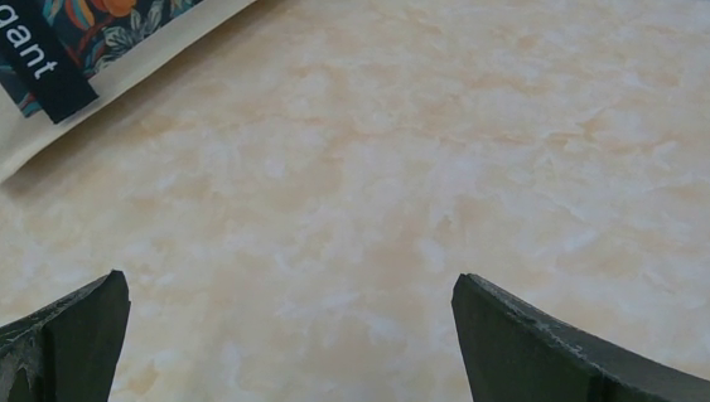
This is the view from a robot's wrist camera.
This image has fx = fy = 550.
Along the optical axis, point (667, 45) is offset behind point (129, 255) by 7 cm.
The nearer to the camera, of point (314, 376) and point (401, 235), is point (314, 376).
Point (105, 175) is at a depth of 40 cm.
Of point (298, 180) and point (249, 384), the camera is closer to point (249, 384).
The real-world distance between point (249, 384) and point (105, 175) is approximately 21 cm.
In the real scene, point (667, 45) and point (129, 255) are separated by 42 cm, point to point.
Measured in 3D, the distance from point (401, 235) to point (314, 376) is 10 cm.
